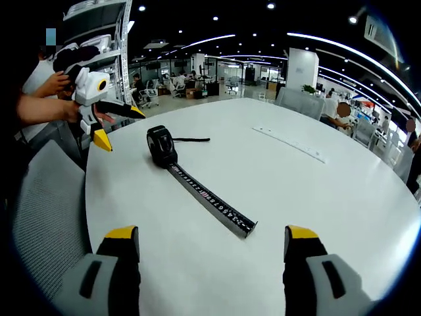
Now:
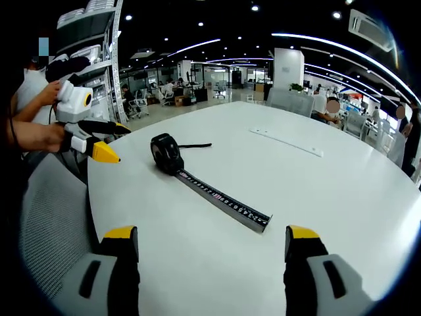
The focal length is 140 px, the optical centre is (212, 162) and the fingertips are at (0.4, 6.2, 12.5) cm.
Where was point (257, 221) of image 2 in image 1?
[241, 226]
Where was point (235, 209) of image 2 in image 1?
[219, 210]
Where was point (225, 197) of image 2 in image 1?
[212, 196]
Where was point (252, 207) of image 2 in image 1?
[237, 209]
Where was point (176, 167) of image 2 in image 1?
[170, 160]
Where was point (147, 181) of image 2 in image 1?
[140, 172]
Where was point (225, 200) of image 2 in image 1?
[212, 199]
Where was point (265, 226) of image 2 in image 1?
[248, 232]
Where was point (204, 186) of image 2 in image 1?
[193, 182]
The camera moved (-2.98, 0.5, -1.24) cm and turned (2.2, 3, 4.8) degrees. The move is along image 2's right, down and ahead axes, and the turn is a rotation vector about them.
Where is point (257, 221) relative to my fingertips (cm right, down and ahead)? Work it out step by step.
Match in image 1: (241, 226)
Lens distortion: too large to triangulate
Estimated depth ≈ 19.0 cm
Right of the camera ≈ 6.8 cm
Down from the camera ≈ 8.9 cm
From the fingertips = (right, down, depth) − fingertips = (6.8, 8.9, 19.0) − (0.4, 6.2, 12.5) = (6.4, 2.7, 6.5) cm
Between the fingers? no
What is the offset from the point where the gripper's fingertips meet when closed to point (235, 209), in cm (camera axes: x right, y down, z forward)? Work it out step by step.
Match in image 1: (219, 210)
Lens distortion: small
With the camera's turn undone = (219, 210) rotated by (-2.2, -3, -4.8) degrees = (216, 216)
Parallax in x = 216 − 235 = -19 px
Pixels from centre = 216 − 212 = 4 px
Depth = (focal length × move right − pixels from centre × move ahead) / parallax = (140 × (-2.98) − 4 × (-1.24)) / (-19) = (-417.2 − (-4.96)) / (-19) = -412.24 / (-19) = 21.7 cm
Right of the camera ≈ 3.7 cm
Down from the camera ≈ 7.7 cm
From the fingertips = (right, down, depth) − fingertips = (3.7, 7.7, 21.7) − (0.4, 6.2, 12.5) = (3.3, 1.5, 9.2) cm
Between the fingers? no
